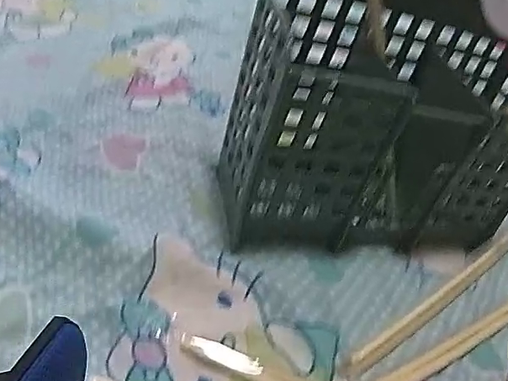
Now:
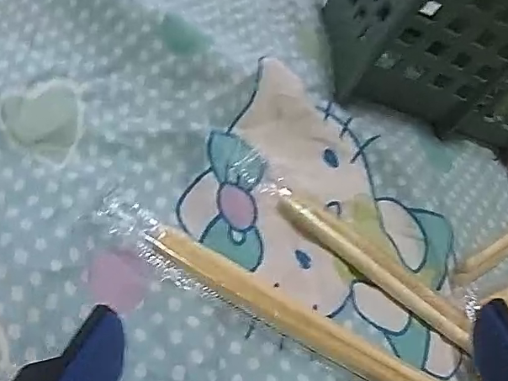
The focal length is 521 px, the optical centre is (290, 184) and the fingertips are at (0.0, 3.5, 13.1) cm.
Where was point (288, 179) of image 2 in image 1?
[188, 325]
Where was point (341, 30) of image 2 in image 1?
[228, 187]
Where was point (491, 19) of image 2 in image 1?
[328, 154]
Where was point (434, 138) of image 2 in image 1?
[326, 255]
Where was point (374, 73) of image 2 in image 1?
[251, 222]
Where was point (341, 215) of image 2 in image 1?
[235, 344]
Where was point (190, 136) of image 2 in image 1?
[108, 310]
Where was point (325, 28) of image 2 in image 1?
[218, 186]
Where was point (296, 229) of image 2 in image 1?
[197, 362]
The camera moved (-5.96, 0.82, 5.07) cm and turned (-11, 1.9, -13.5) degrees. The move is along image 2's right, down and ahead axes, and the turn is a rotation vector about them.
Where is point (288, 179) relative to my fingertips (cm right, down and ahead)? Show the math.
Same point in image 1: (188, 325)
Lens distortion: small
Corrected for the turn = (188, 325) rotated by (11, -1.9, 13.5) degrees = (155, 194)
Parallax in x = 155 - 288 = -133 px
Pixels from centre = 155 - 290 = -135 px
Depth = (focal length · move right - pixels from centre · move ahead) / parallax = (521 · (-5.96) - (-135) · 5.07) / (-133) = (-3105.16 - (-684.45)) / (-133) = -2420.71 / (-133) = 18.2 cm
Right of the camera = (x - centre x) · depth / focal length = (288 - 290) · 18.2 / 521 = -0.1 cm
Down from the camera = (y - centre y) · depth / focal length = (179 - 184) · 18.2 / 521 = -0.2 cm
From the fingertips = (right, down, depth) - fingertips = (-0.1, -0.2, 18.2) - (0.0, 3.5, 13.1) = (-0.1, -3.7, 5.1) cm
Between the fingers? no
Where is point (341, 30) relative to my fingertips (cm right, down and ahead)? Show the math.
Same point in image 1: (228, 187)
Lens distortion: small
Corrected for the turn = (228, 187) rotated by (11, -1.9, 13.5) degrees = (222, 69)
Parallax in x = 222 - 341 = -119 px
Pixels from centre = 222 - 290 = -68 px
Depth = (focal length · move right - pixels from centre · move ahead) / parallax = (521 · (-5.96) - (-68) · 5.07) / (-119) = (-3105.16 - (-344.76)) / (-119) = -2760.4 / (-119) = 23.2 cm
Right of the camera ≈ 2.4 cm
Down from the camera ≈ -7.1 cm
From the fingertips = (right, down, depth) - fingertips = (2.4, -7.1, 23.2) - (0.0, 3.5, 13.1) = (2.4, -10.6, 10.1) cm
Between the fingers? no
